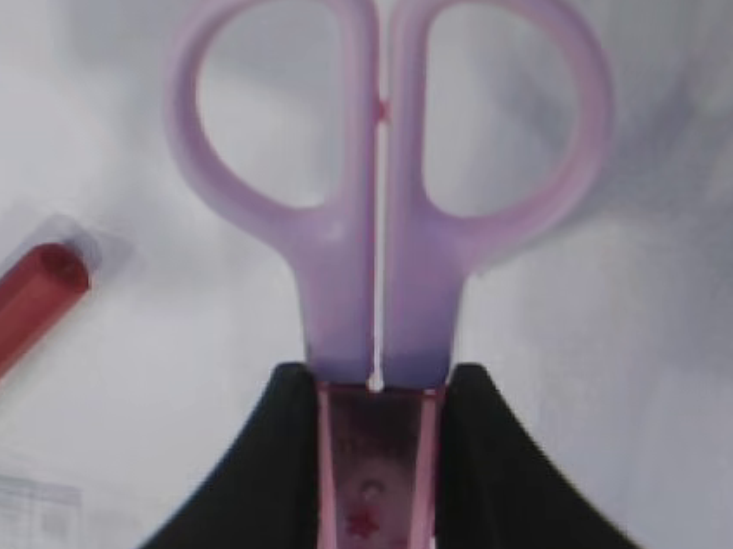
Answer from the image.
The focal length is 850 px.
Distance from camera to pixel (662, 354): does it exceed 0.1 metres? Return a boolean.
True
Estimate the camera's range to pixel (122, 331). Answer in m.
Approximately 0.164 metres.
Camera-wise, pixel (732, 30) or pixel (278, 468), which is closer?
The closer one is pixel (278, 468).
